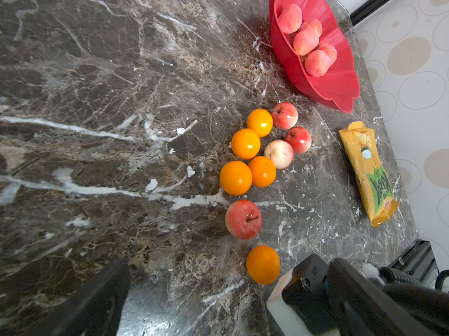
Input: How far forward of the tool tip is the yellow-green snack bag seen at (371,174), along the tool axis? Measure in cm. A rough figure will do.
Output: Approx. 28 centimeters
Input: From the wrist cam's point of view, where is the red fruit bowl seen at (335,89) relative to the gripper's aim, horizontally and vertically? Measure in cm. A rough figure will do.
Output: 22 centimeters to the right, then 1 centimeter up
Input: I need to center on the orange fruit. Shift left or right?
Output: Right
Input: Determine the left-right offset of the yellow-green snack bag from the fingertips. Measure in cm. A rough figure will do.
Output: 29 centimeters to the right
